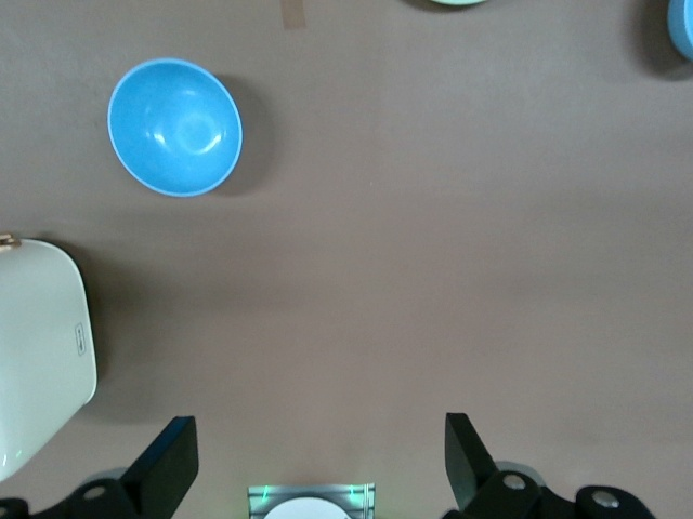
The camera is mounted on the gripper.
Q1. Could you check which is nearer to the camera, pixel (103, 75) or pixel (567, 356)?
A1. Between pixel (103, 75) and pixel (567, 356), the one more in the foreground is pixel (103, 75).

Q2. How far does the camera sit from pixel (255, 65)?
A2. Along the camera's viewing axis, pixel (255, 65) is 464 mm out.

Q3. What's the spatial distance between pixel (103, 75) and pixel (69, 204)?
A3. Going straight from pixel (103, 75) to pixel (69, 204) covers 157 mm.

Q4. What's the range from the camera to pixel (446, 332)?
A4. From where the picture was taken, pixel (446, 332) is about 570 mm away.

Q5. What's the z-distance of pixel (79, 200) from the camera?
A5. Seen from the camera, pixel (79, 200) lies at a depth of 499 mm.

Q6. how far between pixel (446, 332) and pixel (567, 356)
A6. The Euclidean distance from pixel (446, 332) to pixel (567, 356) measures 181 mm.

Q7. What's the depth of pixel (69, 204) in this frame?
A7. The camera sees pixel (69, 204) at a depth of 500 mm.

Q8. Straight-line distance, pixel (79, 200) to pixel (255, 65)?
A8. Measured in 3D, the distance from pixel (79, 200) to pixel (255, 65) is 265 mm.

